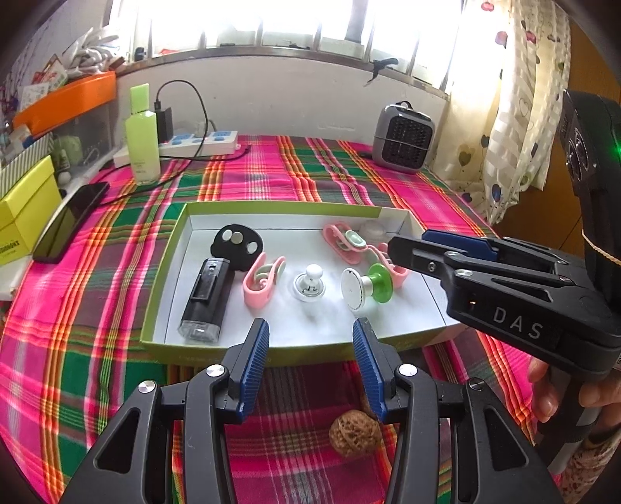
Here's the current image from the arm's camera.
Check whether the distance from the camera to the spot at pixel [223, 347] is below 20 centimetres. Yes
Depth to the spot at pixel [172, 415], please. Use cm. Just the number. 6.2
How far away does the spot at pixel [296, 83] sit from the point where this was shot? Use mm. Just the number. 463
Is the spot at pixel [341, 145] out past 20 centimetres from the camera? Yes
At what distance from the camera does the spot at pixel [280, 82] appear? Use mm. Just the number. 454
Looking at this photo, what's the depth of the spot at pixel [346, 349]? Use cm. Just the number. 14.2
